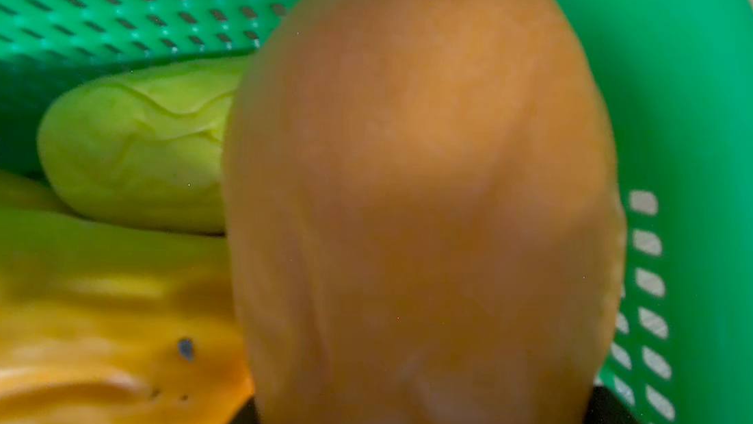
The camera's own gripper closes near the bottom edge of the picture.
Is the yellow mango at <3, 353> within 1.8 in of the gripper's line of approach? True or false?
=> False.
